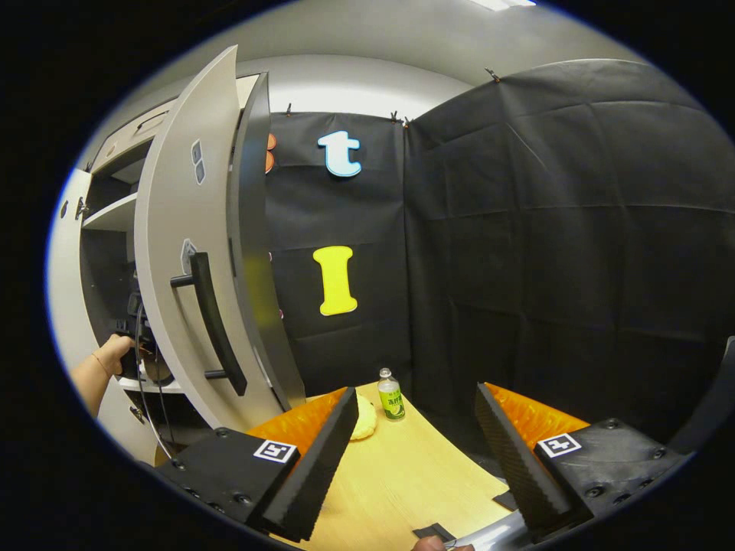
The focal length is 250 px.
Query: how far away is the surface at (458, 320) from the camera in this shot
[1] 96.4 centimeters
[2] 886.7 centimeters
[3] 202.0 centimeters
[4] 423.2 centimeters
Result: [1] 96.4 centimeters
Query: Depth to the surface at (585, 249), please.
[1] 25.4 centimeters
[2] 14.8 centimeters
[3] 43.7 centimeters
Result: [3] 43.7 centimeters
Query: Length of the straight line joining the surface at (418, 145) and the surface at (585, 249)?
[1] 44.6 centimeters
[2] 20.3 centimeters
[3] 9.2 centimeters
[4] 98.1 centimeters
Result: [4] 98.1 centimeters
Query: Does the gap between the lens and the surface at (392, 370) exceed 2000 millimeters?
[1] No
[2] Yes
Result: [1] No
